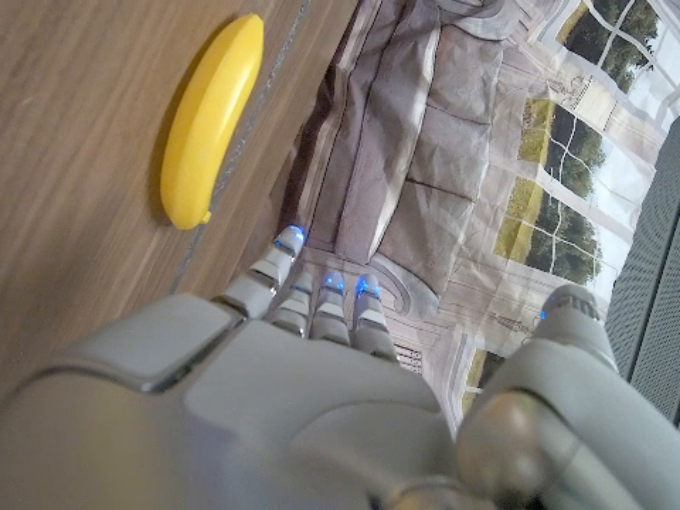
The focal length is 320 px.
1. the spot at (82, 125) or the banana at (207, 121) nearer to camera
The spot at (82, 125) is closer to the camera.
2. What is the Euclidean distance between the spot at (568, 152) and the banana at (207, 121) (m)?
About 0.740 m, straight-line.
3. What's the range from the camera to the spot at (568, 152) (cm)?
Maybe 65.4 cm.
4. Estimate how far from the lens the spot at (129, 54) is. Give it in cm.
Somewhere near 16.7 cm.
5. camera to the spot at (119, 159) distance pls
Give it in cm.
The spot at (119, 159) sits about 19.0 cm away.
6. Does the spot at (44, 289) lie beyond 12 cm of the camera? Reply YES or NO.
YES.
